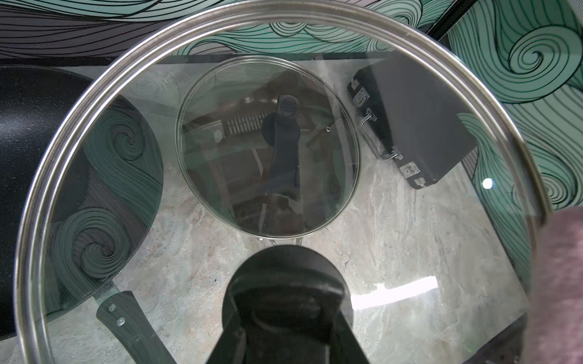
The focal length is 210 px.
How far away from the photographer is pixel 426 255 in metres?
0.487

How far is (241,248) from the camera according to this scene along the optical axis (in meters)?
0.375

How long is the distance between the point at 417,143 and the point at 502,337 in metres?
0.439

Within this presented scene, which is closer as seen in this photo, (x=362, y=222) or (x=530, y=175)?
(x=530, y=175)

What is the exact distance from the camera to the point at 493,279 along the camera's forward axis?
1.714 ft

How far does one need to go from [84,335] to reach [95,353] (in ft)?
0.092

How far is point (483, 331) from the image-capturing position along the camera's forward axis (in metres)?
0.469

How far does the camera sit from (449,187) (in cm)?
57.1

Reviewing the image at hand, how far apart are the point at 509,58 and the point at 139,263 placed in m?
0.905

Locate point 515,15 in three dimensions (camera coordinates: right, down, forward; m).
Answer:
(0.530, -0.370, 0.524)

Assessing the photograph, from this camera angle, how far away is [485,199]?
604 millimetres

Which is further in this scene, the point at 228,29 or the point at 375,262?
the point at 375,262

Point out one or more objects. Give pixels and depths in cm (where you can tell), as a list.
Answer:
- smaller glass lid (266, 148)
- black case (416, 122): 52.2 cm
- pot lid (416, 241): 48.9 cm
- black frying pan (24, 155)

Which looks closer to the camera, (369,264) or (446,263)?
(369,264)

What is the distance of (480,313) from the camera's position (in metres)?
0.481

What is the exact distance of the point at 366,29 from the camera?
0.133 metres

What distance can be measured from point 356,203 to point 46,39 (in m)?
0.641

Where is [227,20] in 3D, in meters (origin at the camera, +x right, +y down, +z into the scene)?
(-0.039, -0.092, 0.131)
